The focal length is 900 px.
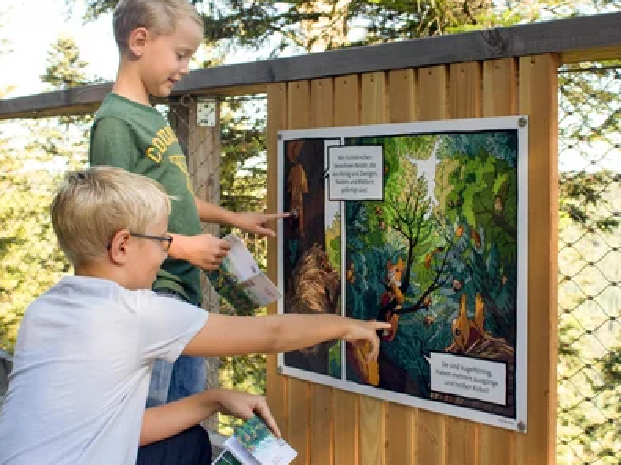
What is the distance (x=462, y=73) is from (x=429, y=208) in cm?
36

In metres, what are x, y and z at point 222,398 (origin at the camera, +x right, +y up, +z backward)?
(-0.19, -0.37, -2.01)

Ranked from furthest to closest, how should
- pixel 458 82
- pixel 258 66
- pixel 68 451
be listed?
pixel 258 66
pixel 458 82
pixel 68 451

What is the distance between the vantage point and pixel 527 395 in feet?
6.93

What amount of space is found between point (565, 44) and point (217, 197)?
5.22 ft

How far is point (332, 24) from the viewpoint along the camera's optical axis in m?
9.52

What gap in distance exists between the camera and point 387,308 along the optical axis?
2458 mm

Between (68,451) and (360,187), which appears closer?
(68,451)

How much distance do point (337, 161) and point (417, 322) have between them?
53cm

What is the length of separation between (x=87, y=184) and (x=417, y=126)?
0.92 meters

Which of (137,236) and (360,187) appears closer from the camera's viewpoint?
(137,236)

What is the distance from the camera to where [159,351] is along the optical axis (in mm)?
1821

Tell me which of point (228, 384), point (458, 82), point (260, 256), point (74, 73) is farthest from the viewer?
point (74, 73)

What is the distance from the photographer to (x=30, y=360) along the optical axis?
1.76 meters

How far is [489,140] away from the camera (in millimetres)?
2179

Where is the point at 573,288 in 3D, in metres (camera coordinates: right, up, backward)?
(3.07, -0.65, -10.50)

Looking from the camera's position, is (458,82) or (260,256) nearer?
(458,82)

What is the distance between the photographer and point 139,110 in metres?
2.32

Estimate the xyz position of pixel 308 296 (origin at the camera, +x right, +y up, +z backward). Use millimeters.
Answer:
(-4, -188, -2687)

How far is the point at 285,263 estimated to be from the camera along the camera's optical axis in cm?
275

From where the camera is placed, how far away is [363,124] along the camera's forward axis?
2.52 meters

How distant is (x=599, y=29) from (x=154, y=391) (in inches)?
54.5

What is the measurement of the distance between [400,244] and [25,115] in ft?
8.40
